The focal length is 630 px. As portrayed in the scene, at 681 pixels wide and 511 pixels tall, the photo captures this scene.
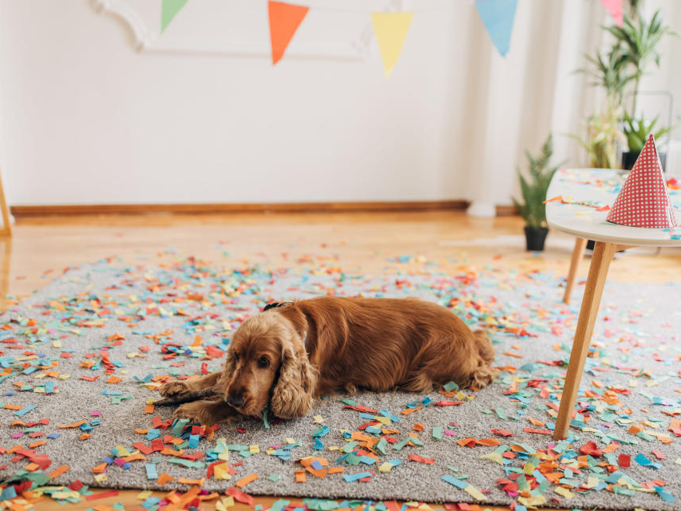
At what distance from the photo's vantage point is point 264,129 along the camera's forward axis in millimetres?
4660

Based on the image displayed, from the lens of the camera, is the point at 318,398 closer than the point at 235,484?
No

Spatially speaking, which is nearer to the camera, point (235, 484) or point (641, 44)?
point (235, 484)

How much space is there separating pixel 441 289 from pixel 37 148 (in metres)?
3.04

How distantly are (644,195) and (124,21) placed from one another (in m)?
3.72

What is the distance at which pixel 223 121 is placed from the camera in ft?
15.0

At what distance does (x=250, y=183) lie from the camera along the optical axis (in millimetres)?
4748

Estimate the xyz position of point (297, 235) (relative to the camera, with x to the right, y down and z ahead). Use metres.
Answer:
(-0.28, -0.13, 4.08)

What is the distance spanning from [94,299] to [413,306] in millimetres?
1472

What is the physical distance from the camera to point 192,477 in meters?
1.47

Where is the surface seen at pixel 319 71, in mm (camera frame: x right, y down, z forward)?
(-152, -1342, 4627)

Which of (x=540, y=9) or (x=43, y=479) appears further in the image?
(x=540, y=9)

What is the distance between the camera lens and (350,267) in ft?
11.0

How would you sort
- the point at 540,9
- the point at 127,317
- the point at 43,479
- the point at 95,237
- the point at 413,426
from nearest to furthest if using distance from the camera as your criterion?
the point at 43,479 < the point at 413,426 < the point at 127,317 < the point at 95,237 < the point at 540,9

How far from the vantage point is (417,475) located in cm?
151

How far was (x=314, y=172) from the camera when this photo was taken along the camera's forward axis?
4.81 metres

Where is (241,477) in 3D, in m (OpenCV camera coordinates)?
(-0.23, 0.52, 1.48)

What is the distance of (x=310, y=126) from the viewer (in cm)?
472

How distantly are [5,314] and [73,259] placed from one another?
3.01 ft

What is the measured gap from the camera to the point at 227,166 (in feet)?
15.3

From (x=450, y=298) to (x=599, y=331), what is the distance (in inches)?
25.4

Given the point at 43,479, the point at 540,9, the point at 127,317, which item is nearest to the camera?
the point at 43,479

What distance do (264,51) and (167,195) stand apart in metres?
1.25
